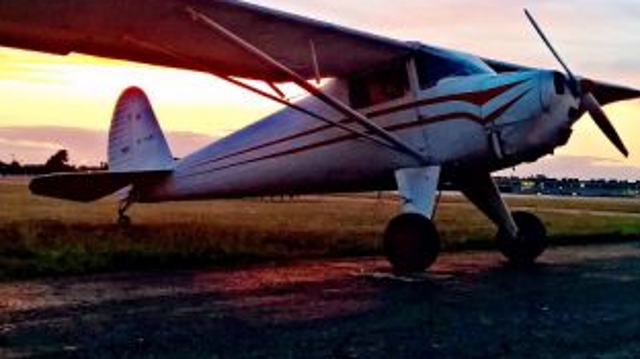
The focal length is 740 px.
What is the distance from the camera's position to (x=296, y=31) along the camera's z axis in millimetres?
9711

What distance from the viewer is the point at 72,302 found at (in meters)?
6.22

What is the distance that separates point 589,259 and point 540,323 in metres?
6.63

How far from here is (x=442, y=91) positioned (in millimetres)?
9746

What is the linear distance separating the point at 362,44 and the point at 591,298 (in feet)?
15.1

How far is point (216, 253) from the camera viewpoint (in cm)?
1047

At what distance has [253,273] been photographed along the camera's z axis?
8.74 m

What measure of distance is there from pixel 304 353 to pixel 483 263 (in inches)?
270

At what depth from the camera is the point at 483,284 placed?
8070mm

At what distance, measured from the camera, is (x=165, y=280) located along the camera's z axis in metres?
7.93

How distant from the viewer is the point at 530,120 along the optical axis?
357 inches

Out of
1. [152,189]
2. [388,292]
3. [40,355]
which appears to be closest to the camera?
[40,355]

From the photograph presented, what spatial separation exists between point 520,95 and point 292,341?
5.52 m

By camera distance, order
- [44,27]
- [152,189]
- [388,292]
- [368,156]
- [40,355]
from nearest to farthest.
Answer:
[40,355] < [388,292] < [44,27] < [368,156] < [152,189]

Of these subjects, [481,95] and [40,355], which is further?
[481,95]

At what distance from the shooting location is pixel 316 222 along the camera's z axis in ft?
63.9

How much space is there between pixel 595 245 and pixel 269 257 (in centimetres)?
787

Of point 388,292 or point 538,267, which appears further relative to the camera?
point 538,267

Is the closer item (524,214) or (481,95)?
(481,95)

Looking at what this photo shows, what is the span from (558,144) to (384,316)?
15.3ft

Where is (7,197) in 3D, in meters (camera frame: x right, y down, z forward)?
(-11.45, 0.65, 27.33)

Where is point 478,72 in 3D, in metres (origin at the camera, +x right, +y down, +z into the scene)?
(2.15, -1.45, 9.96)

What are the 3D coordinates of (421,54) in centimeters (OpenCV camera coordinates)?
(141, -174, 1020)
